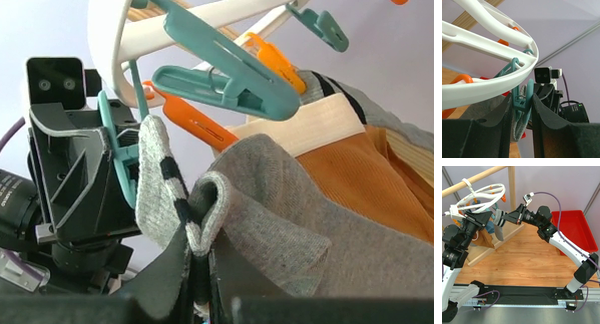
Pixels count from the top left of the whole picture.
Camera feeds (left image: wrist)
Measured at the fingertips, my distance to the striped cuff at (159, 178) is 2.9 cm.
